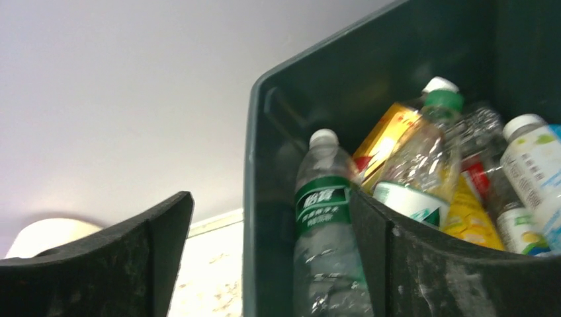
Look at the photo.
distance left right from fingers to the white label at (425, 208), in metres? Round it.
Right by 0.12m.

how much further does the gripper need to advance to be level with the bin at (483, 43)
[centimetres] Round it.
19cm.

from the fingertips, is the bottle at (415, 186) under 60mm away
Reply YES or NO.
NO.

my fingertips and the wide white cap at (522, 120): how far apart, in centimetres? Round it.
26cm.

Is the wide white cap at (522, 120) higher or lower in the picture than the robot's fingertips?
Higher.

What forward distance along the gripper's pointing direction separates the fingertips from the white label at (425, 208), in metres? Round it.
0.03m.

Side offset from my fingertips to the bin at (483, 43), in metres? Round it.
Right by 0.21m.

